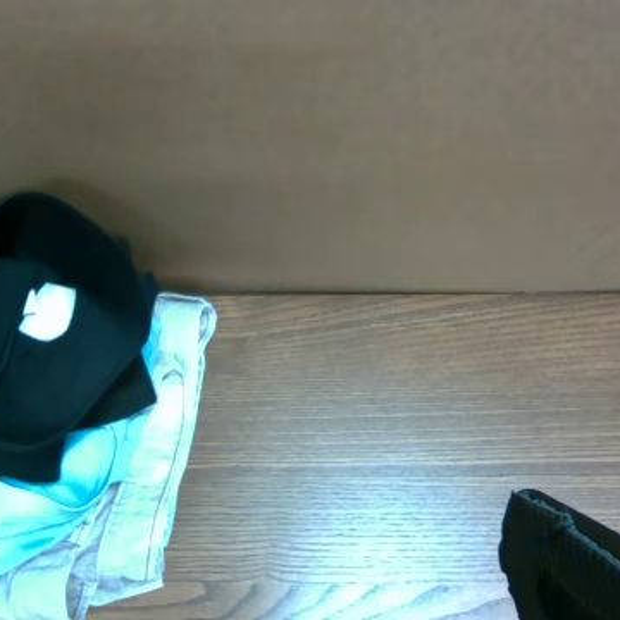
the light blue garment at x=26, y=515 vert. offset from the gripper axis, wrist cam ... 0.17 m down
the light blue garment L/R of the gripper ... Left
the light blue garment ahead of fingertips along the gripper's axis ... 0.16 m
